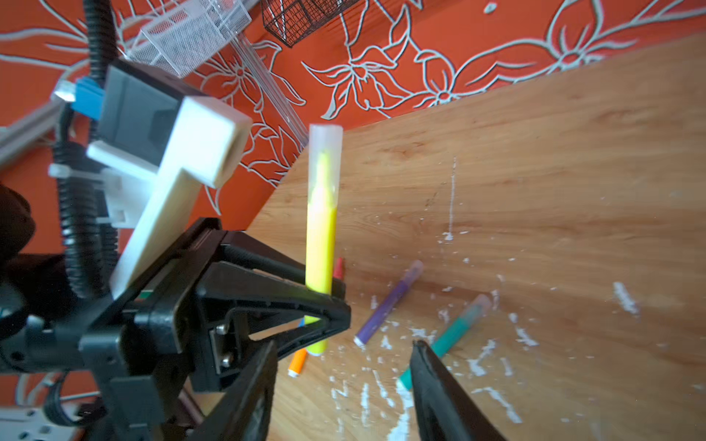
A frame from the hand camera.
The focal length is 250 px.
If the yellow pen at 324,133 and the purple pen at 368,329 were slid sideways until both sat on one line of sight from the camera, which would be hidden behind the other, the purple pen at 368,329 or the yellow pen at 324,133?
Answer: the purple pen
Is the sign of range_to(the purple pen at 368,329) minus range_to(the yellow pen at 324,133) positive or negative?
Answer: positive
